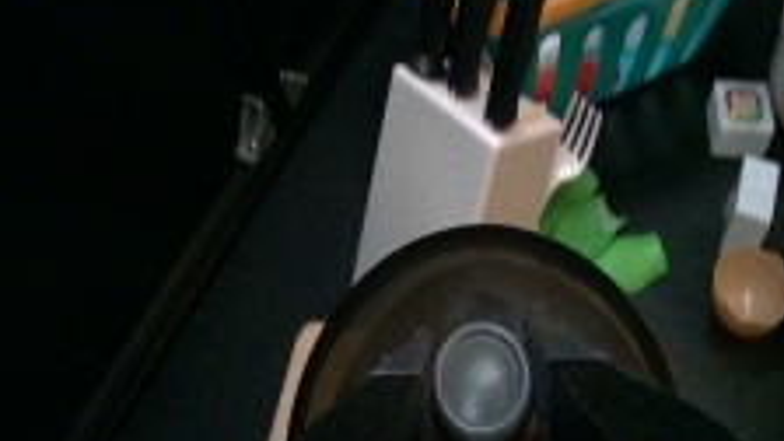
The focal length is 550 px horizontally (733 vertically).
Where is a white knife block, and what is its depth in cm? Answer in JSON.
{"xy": [439, 162], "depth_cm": 27.4}
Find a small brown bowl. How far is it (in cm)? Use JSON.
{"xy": [754, 288], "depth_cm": 33.9}
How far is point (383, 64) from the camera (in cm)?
48.2
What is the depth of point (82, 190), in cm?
32.3
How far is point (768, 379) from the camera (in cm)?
32.7
